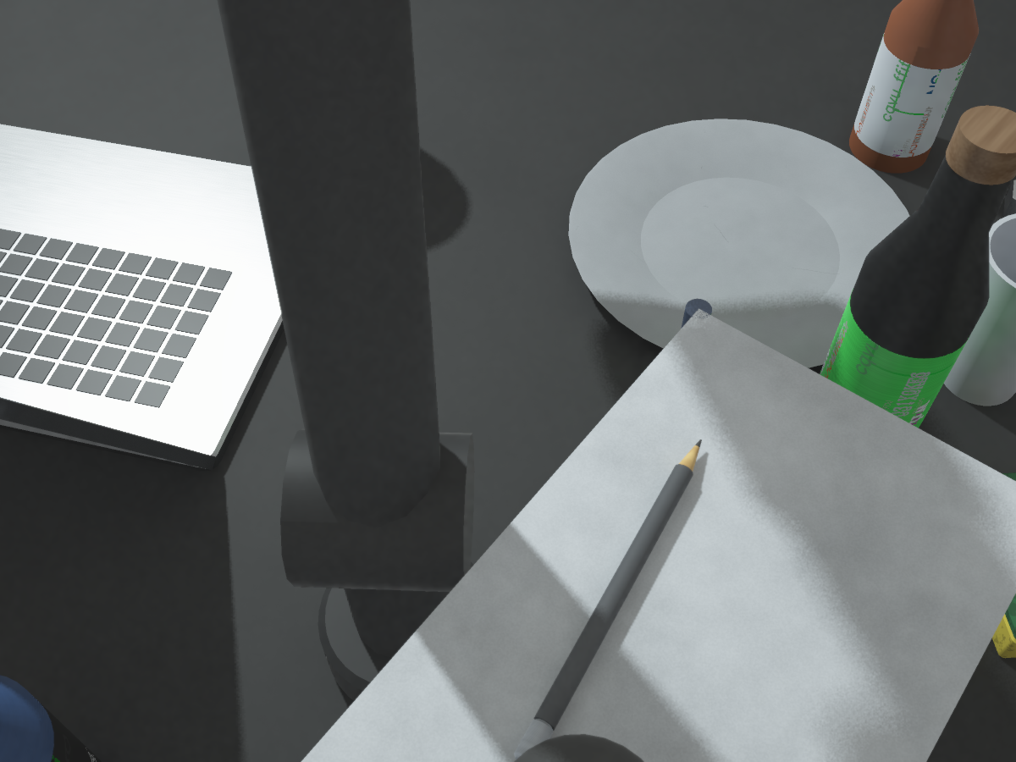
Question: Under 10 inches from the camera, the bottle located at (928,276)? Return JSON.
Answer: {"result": false}

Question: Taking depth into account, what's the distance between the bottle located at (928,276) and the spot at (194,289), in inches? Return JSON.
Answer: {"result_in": 17.3}

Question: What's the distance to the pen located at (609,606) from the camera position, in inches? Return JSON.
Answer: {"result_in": 14.6}

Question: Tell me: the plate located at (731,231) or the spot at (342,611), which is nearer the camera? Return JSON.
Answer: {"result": "spot at (342,611)"}

